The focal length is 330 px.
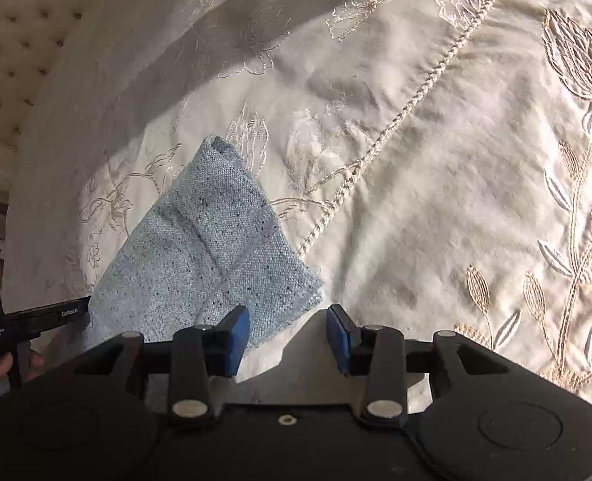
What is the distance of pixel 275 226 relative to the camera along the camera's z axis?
191 mm

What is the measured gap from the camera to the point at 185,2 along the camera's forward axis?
0.377 m

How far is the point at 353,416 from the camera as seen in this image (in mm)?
57

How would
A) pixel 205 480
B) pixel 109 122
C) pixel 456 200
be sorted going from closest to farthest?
pixel 205 480, pixel 456 200, pixel 109 122

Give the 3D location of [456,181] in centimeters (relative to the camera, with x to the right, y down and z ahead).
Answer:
(7.2, -2.6, 13.5)

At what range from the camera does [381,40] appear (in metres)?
0.176

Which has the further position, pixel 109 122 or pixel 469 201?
pixel 109 122

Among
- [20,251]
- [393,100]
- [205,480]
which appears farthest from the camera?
[20,251]

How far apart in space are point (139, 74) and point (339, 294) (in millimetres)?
416

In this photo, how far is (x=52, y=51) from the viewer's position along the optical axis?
3.424ft

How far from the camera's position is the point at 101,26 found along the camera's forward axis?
82.0 cm

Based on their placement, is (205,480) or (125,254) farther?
(125,254)

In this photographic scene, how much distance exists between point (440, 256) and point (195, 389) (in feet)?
0.365

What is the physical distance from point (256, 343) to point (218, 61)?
246 millimetres

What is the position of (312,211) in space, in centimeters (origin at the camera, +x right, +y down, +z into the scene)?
(0.9, -1.6, 18.0)

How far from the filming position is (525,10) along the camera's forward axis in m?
0.118

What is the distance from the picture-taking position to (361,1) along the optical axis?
0.192 m

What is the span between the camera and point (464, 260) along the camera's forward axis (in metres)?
0.126

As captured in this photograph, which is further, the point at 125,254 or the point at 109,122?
the point at 109,122

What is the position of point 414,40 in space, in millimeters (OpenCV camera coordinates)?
(71, -118, 162)

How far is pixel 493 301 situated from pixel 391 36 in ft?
0.535

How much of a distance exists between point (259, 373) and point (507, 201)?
5.97 inches

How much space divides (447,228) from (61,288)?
0.443 m
